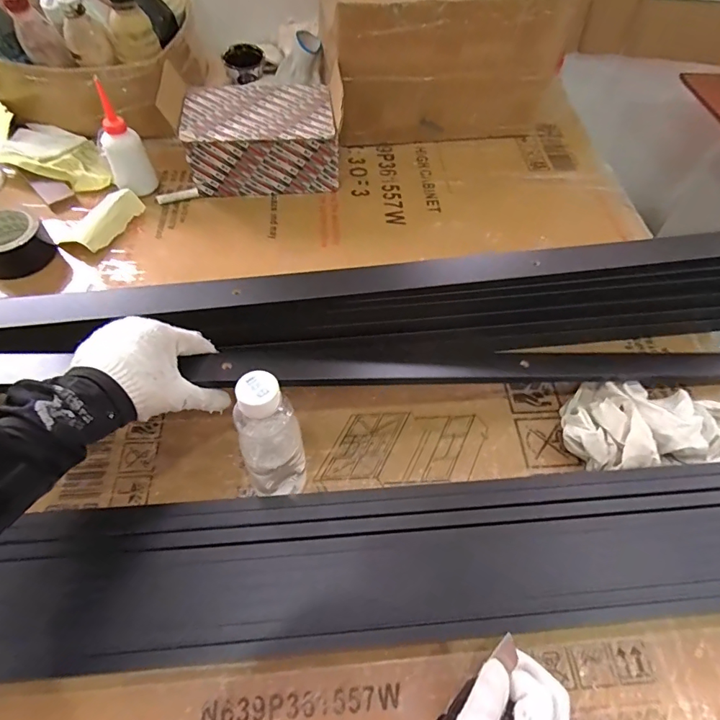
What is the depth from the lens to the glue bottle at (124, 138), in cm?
66.4
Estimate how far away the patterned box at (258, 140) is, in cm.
72.5
